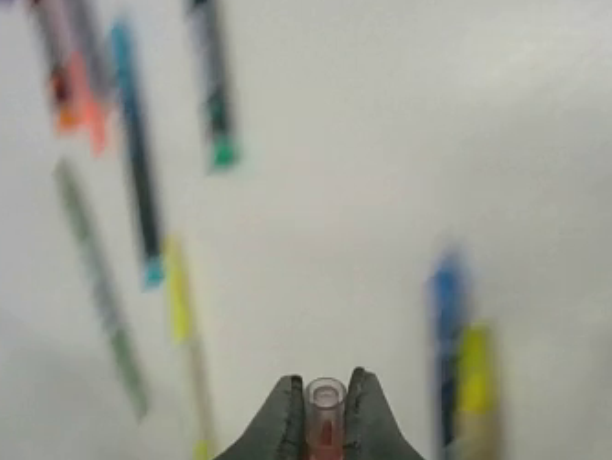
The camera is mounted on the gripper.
Prompt: Camera-to-surface at 491,398 range (inches)?
Response: 8.4 inches

Prompt: Compared with the surface at 535,134, is the surface at 303,259 farther from the camera?
Response: yes

Prompt: Is the surface at 363,6 nearer to the point the photo was taken from than the surface at 611,371?
Response: no

Prompt: Could you tell me how far apart the surface at 611,371 and the surface at 363,6 really are (inches)?
Response: 5.2 inches

Prompt: How far off is the surface at 437,378 from whoever took this picture (inches)?
Response: 9.0 inches

